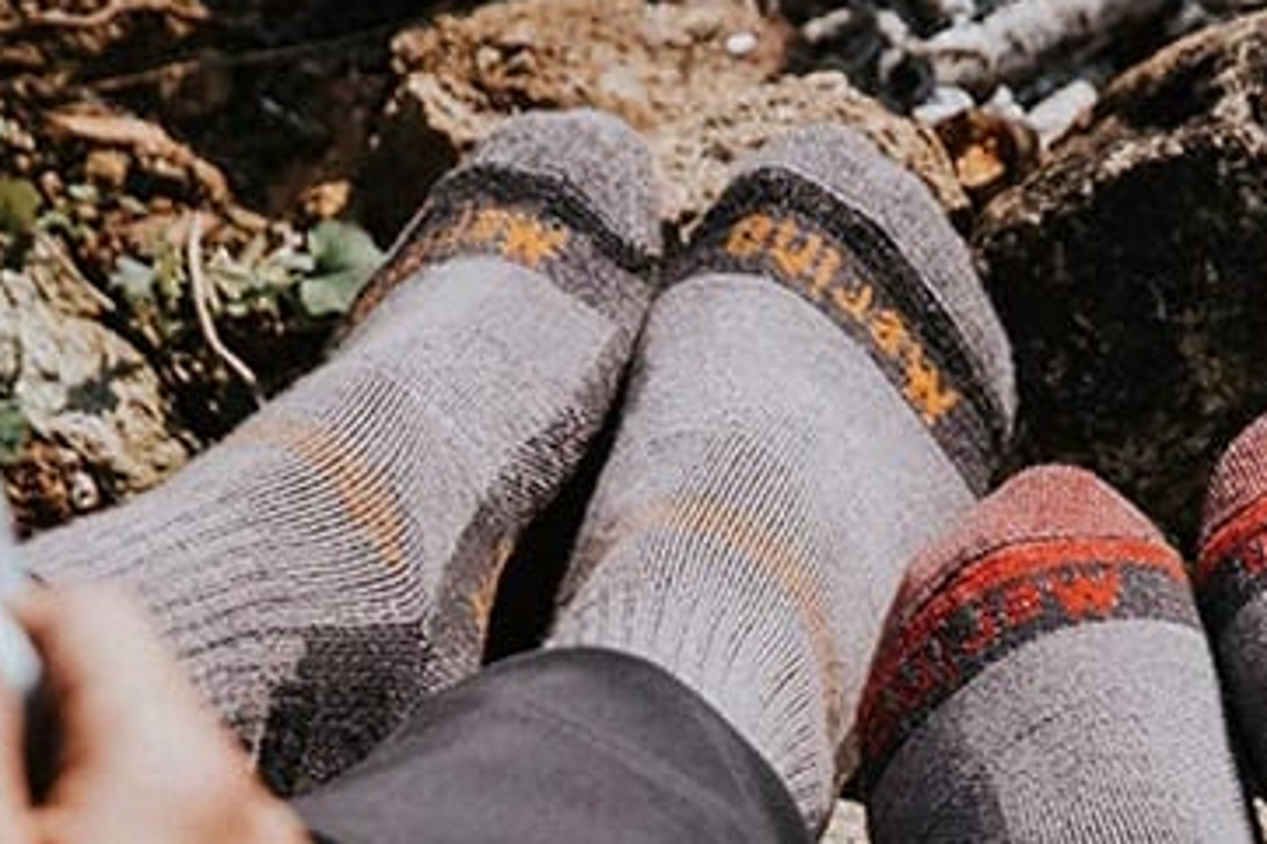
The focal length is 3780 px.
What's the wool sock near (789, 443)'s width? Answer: 0.11m
